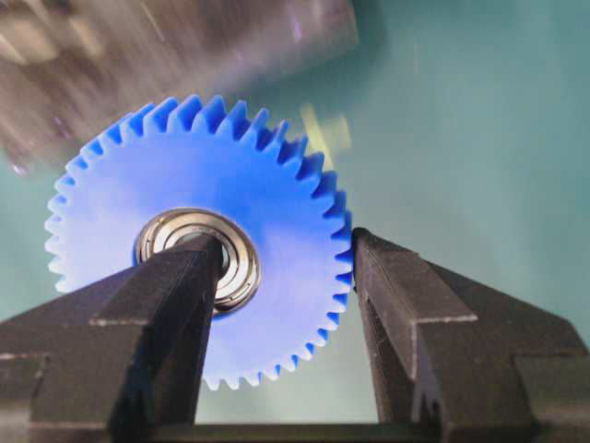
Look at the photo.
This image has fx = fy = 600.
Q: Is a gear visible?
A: Yes.
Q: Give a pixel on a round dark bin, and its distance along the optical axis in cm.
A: The camera can't see the round dark bin from here.
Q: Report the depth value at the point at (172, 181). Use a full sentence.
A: The range from the camera to the point at (172, 181) is 14.7 centimeters.
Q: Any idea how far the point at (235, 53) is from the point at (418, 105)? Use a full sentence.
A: The point at (235, 53) and the point at (418, 105) sit about 7.8 centimeters from each other.
